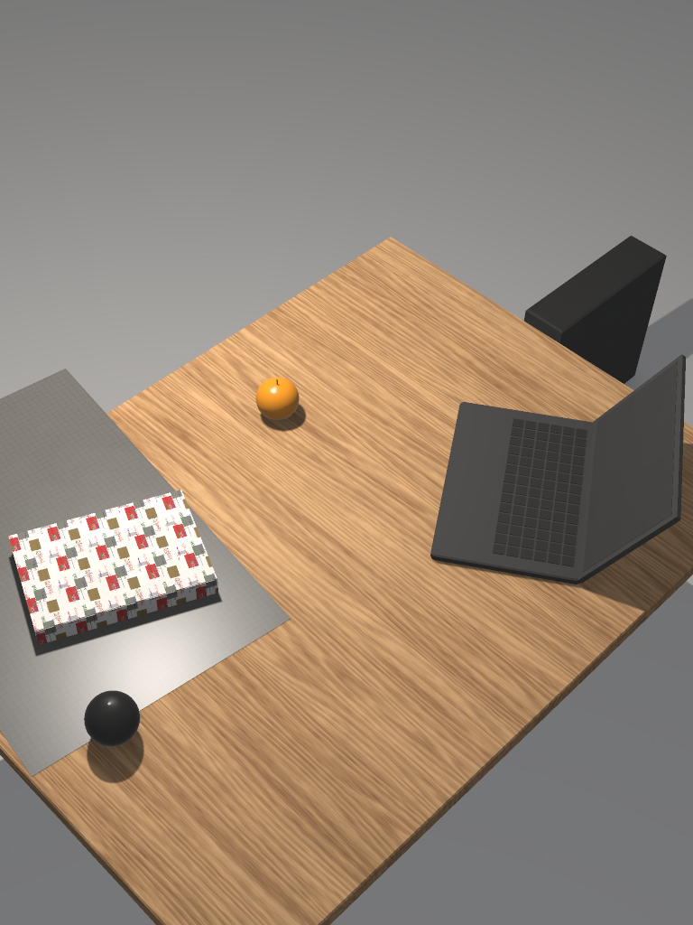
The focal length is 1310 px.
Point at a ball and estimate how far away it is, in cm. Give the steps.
Position in the image: (112, 718)
Endpoints: (92, 738), (131, 698)
Size in pixels = √((131 − 92)² + (738 − 698)²) = 56 px
Physical size ≈ 6.5 cm
Depth = focal length × physical size / size in pixels = 1310 × 6.5 / 56 = 152.1 cm
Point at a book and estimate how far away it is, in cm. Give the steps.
Position in the image: (112, 565)
Endpoints: (24, 590), (201, 540)
Size in pixels = √((201 − 24)² + (590 − 540)²) = 184 px
Physical size ≈ 24.1 cm
Depth = focal length × physical size / size in pixels = 1310 × 24.1 / 184 = 171.6 cm
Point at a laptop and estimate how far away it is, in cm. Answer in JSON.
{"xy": [563, 484], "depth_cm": 188.4}
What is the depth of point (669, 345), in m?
3.412
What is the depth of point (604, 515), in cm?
179.8
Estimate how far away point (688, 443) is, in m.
1.965
